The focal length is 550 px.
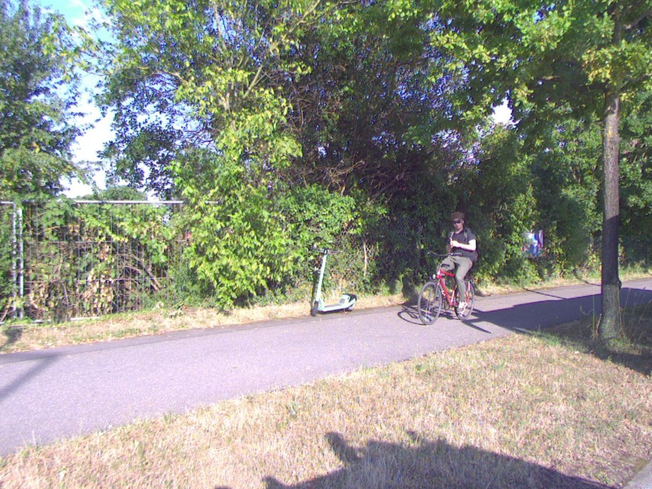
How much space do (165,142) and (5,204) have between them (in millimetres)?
4162

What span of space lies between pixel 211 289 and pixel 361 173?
210 inches

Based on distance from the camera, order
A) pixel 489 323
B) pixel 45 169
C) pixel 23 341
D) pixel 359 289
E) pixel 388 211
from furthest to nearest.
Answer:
pixel 388 211 → pixel 359 289 → pixel 489 323 → pixel 45 169 → pixel 23 341

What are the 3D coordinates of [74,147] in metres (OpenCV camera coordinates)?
(-4.55, -1.68, 9.78)

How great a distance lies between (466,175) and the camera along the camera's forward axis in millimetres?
14665

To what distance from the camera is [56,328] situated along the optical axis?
698 cm

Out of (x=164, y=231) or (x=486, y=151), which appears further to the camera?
(x=486, y=151)

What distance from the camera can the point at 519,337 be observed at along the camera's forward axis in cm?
825

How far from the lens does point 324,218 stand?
10.8m

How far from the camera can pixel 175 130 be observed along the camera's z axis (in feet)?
39.9

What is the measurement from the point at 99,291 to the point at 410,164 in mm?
7904

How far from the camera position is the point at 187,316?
8.34m

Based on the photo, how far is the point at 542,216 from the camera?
60.7 feet

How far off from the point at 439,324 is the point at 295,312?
2.41 meters

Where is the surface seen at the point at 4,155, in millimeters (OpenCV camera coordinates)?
(-5047, -1349, 8446)

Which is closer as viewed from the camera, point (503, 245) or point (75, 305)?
point (75, 305)

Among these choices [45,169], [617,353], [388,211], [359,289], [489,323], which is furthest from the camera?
[388,211]

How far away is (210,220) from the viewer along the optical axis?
830 cm

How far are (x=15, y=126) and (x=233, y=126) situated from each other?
3.68 meters

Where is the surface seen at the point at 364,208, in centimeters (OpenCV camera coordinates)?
(80, -73, 1172)

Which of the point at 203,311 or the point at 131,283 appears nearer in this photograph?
the point at 203,311

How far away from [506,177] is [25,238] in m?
11.0

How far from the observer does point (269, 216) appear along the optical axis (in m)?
9.73
